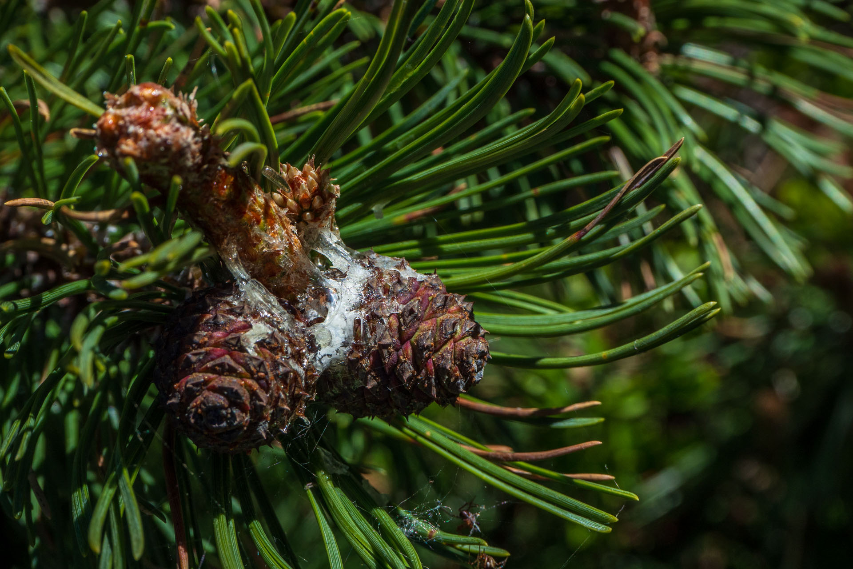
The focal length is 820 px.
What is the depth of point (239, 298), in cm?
12.1
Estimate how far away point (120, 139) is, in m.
0.103
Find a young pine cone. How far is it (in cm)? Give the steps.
Position in the image: (229, 373)
Opposite edges: (183, 303), (274, 438)
Size in pixels = √((274 - 183)² + (438 - 303)²) = 163 px
True size ≈ 2.3 cm
Depth = focal length · true size / size in pixels = 820 · 2.3 / 163 = 11.6 cm
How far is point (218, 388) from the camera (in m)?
0.113
